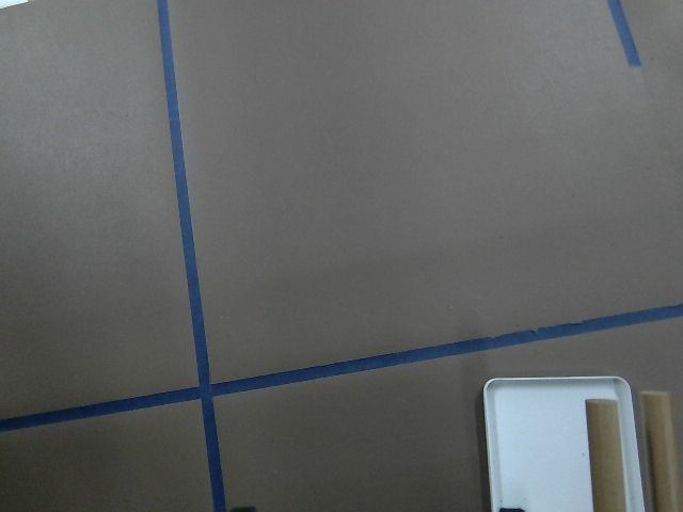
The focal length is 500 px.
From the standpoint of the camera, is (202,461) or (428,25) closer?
(202,461)

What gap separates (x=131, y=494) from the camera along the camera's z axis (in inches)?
15.47

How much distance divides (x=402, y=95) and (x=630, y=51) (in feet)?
0.644

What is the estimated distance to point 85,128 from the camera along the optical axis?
0.456 meters

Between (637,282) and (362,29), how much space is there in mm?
317

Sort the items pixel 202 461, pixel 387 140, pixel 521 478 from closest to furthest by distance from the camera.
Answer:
pixel 521 478 < pixel 202 461 < pixel 387 140

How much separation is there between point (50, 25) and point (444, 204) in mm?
418

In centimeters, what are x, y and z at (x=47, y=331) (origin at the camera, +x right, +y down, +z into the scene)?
(-25.2, 6.2, 42.4)

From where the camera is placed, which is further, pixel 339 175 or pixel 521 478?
pixel 339 175

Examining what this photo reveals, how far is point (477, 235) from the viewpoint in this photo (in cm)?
40.6

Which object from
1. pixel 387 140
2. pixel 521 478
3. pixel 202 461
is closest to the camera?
pixel 521 478

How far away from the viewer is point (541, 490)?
1.201 feet

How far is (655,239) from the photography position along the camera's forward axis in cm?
39.2

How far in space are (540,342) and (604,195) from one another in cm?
13.1

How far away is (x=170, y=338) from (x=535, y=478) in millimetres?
306

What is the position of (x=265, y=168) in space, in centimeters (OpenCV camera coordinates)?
(-6.7, -7.9, 43.3)

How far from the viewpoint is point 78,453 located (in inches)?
15.85

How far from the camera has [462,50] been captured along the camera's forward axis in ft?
1.432

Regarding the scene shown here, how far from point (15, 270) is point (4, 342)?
6.3 cm

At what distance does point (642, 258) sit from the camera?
1.281 feet

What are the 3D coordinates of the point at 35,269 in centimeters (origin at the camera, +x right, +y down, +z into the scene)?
(-26.9, 0.9, 43.5)

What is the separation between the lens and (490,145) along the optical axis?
0.418 meters

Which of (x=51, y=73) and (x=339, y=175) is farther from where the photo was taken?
(x=51, y=73)
